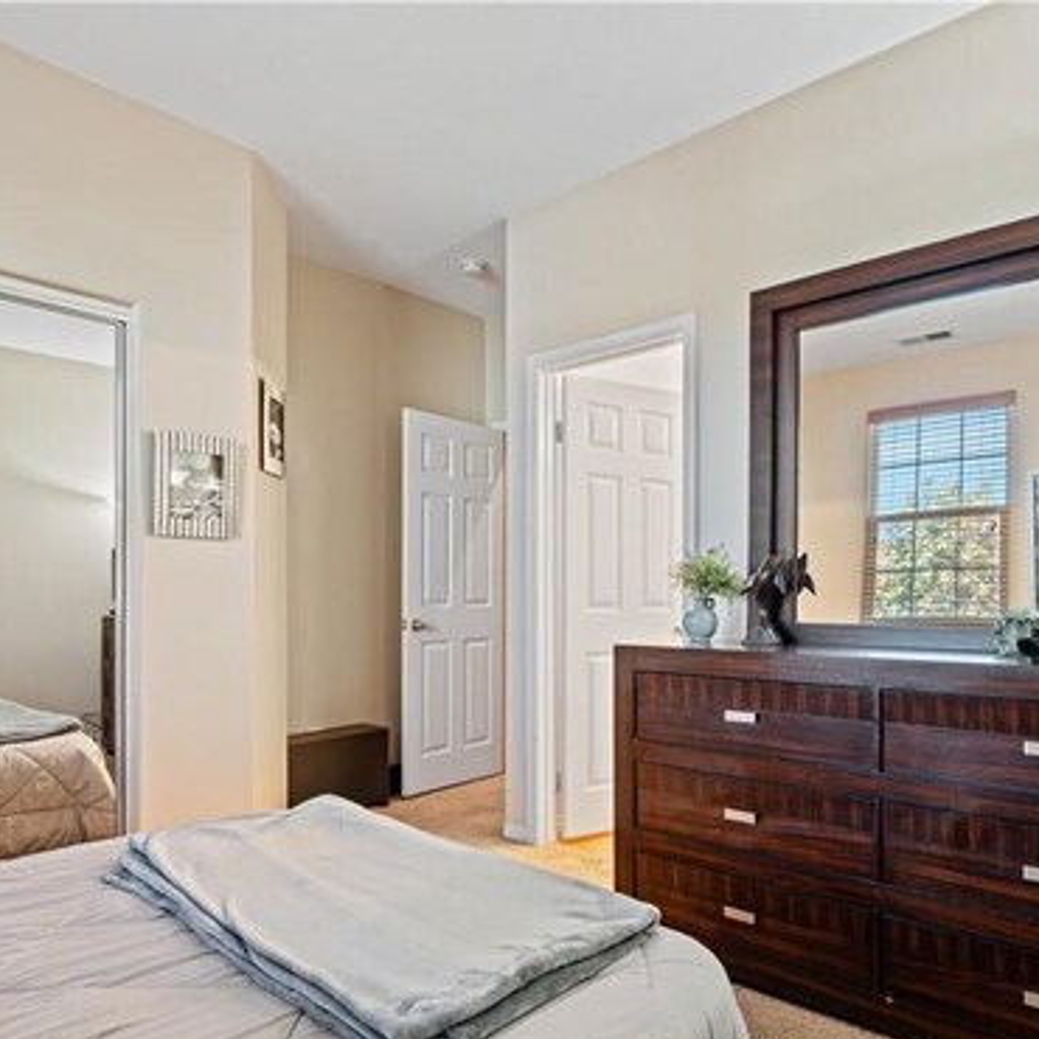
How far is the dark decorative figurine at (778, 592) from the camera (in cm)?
280.3
